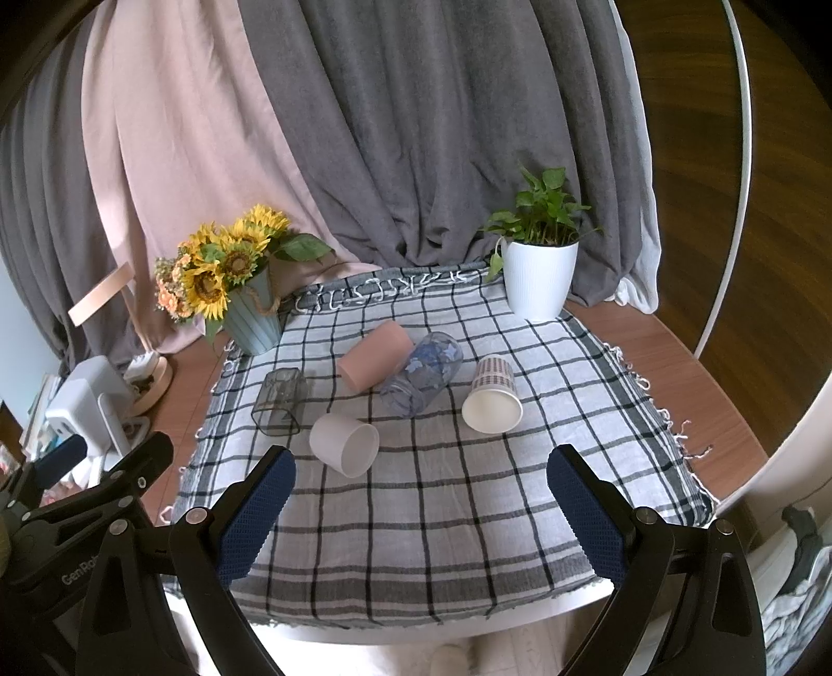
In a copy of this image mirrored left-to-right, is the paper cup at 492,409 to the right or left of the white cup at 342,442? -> left
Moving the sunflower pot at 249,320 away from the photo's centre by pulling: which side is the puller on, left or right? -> left
